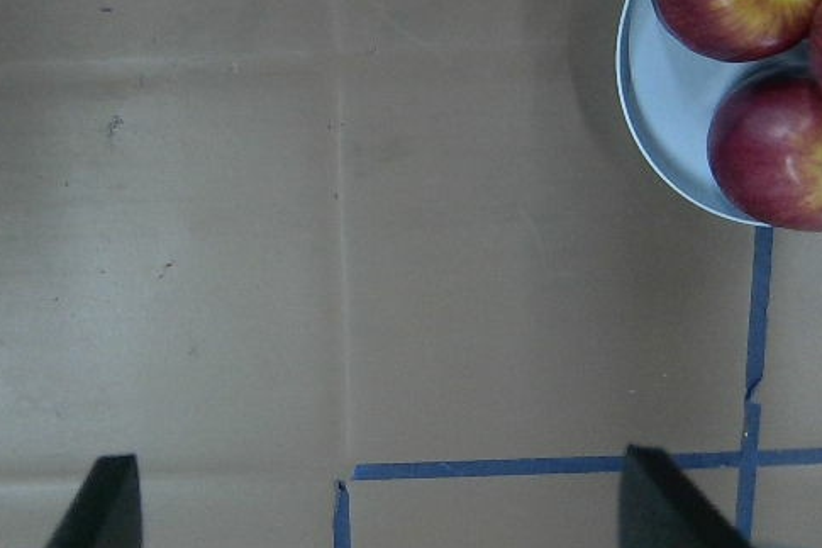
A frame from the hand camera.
hand lateral shift for the plate near (655,102) = 162 mm to the right
the plate near (655,102) depth = 411 mm
